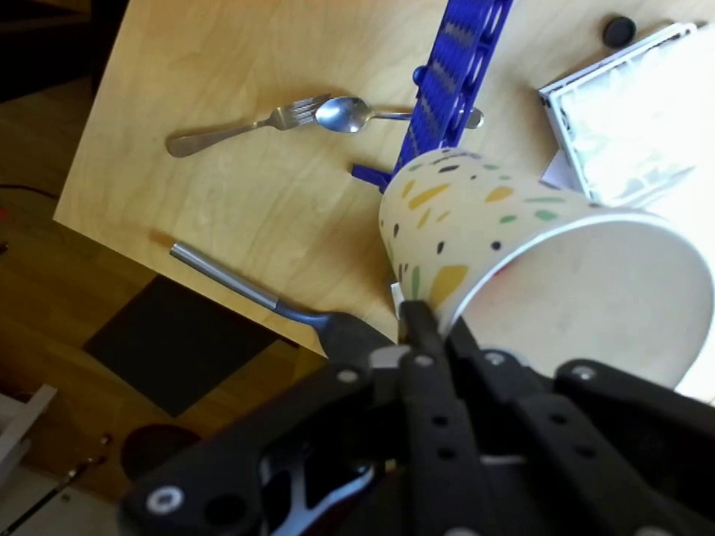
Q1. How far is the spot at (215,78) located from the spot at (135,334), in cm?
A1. 125.9

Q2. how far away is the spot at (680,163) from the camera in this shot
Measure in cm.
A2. 64.5

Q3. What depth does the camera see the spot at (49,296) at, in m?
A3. 1.623

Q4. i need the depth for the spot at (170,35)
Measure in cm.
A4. 61.0

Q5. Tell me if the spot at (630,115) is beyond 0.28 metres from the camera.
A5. yep

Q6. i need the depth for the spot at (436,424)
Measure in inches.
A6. 3.8

